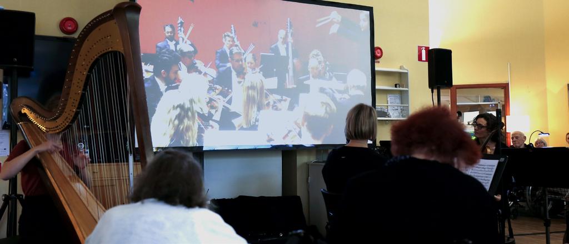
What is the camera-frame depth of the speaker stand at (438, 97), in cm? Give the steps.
Edge pixels: (438, 86), (438, 106)
Actual size across the line of sight: about 23.2 cm
Apparent size = 106 - 86 = 20 px
Focal length: about 480 px
Distance from the camera = focal length * actual size / apparent size = 480 * 23.2 / 20 = 556.8 cm
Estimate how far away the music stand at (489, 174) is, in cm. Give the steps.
Edge pixels: (465, 171), (503, 171)
Actual size across the line of sight: about 20.9 cm
Apparent size = 503 - 465 = 38 px
Distance from the camera = focal length * actual size / apparent size = 480 * 20.9 / 38 = 264.0 cm
